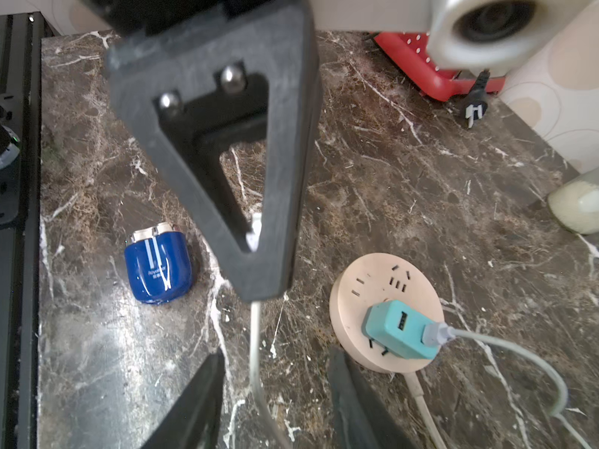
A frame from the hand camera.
Need the left-right offset of the round power strip near (380, 278) wrt the fingertips. Answer in millimeters. No need to be exact. Use a full sentence. Answer: The horizontal offset in the image from the tool tip to the round power strip near (380, 278) is 101 mm right.
Need the left-right offset of the teal adapter near (393, 324) wrt the fingertips. Answer in millimeters. No need to be exact. Use a full sentence. Answer: The horizontal offset in the image from the tool tip to the teal adapter near (393, 324) is 84 mm right.
Along the gripper's pointing direction, would the round power strip near (380, 278) lie beyond a 300 mm advance? Return a boolean. Answer: false
how much further does the gripper need to advance to be level with the teal adapter near (393, 324)
Answer in millimeters. No need to be exact. Use a full sentence. Answer: The teal adapter near (393, 324) lies ahead of the gripper tips, along the gripper axis, by 70 mm.
